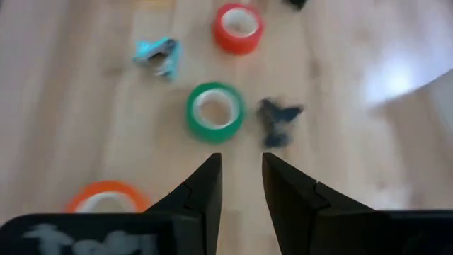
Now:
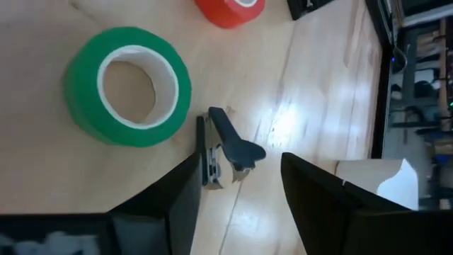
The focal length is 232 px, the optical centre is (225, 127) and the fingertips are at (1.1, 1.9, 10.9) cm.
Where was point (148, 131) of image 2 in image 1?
[228, 126]
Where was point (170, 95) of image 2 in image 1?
[229, 106]
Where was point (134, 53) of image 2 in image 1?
[205, 96]
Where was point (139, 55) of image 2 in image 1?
[207, 96]
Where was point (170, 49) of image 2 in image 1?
[219, 84]
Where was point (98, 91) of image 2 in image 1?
[195, 121]
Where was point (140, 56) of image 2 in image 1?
[208, 96]
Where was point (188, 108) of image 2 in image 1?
[244, 107]
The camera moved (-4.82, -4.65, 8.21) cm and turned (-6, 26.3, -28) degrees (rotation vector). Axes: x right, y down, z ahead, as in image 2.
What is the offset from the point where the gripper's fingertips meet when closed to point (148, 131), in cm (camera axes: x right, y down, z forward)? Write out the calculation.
Match in image 1: (228, 126)
Lens distortion: small
With the camera's turn undone = (228, 126) rotated by (6, -26.3, 28) degrees = (125, 75)
Disparity in y = 75 - 131 = -56 px
Pixels from centre = 75 - 127 = -52 px
Depth = (focal length · move down - pixels from centre · move ahead) / disparity = (232 · (-4.65) - (-52) · 8.21) / (-56) = (-1078.8 - (-426.92)) / (-56) = -651.88 / (-56) = 11.6 cm
Right of the camera = (x - centre x) · depth / focal length = (148 - 225) · 11.6 / 232 = -3.8 cm
Down from the camera = (y - centre y) · depth / focal length = (131 - 127) · 11.6 / 232 = 0.2 cm
Offset = (right, down, depth) - fingertips = (-3.8, 0.2, 11.6) - (1.1, 1.9, 10.9) = (-4.9, -1.7, 0.7) cm
Would closing now pinch that exact spot? maybe
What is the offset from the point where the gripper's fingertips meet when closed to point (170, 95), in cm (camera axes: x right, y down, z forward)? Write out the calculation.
Match in image 1: (229, 106)
Lens distortion: small
With the camera's turn undone = (229, 106) rotated by (6, -26.3, 28) degrees = (137, 56)
Disparity in y = 56 - 95 = -39 px
Pixels from centre = 56 - 127 = -71 px
Depth = (focal length · move down - pixels from centre · move ahead) / disparity = (232 · (-4.65) - (-71) · 8.21) / (-39) = (-1078.8 - (-582.91)) / (-39) = -495.89 / (-39) = 12.7 cm
Right of the camera = (x - centre x) · depth / focal length = (170 - 225) · 12.7 / 232 = -3.0 cm
Down from the camera = (y - centre y) · depth / focal length = (95 - 127) · 12.7 / 232 = -1.8 cm
Offset = (right, down, depth) - fingertips = (-3.0, -1.8, 12.7) - (1.1, 1.9, 10.9) = (-4.1, -3.7, 1.8) cm
Would closing now pinch that exact spot? no
